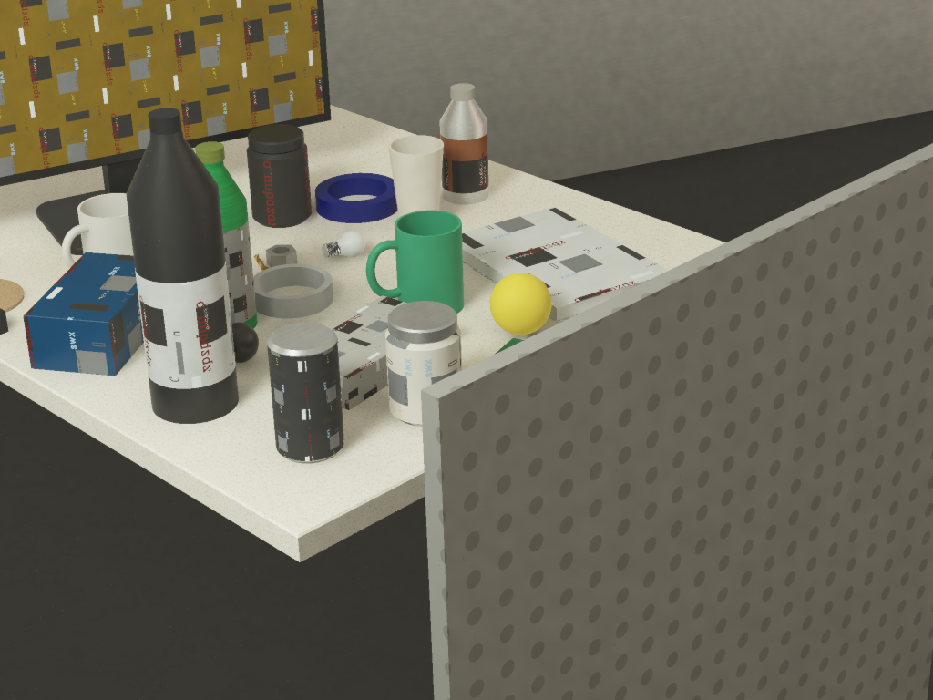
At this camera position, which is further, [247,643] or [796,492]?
[247,643]

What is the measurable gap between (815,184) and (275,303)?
2982 millimetres

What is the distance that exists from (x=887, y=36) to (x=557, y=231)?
3.151m

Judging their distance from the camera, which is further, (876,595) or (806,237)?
(876,595)

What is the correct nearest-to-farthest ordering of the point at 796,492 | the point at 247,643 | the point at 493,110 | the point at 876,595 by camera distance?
the point at 796,492, the point at 876,595, the point at 247,643, the point at 493,110

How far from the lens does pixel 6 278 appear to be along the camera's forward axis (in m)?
2.147

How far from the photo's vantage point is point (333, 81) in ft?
14.673

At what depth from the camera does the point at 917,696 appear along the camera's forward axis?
7.202 ft

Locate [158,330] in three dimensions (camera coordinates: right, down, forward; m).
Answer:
(-0.300, -0.019, 1.785)

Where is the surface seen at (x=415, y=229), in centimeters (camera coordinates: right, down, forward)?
(-5.6, -13.5, 204.3)

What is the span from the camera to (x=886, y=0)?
500.7cm

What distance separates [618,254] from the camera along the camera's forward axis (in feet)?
6.948

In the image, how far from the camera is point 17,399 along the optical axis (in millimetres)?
3842

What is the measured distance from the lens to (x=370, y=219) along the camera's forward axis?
89.13 inches

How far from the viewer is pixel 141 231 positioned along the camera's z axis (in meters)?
1.742

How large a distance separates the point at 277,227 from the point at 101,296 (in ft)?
1.170

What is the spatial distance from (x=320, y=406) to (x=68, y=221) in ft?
2.241
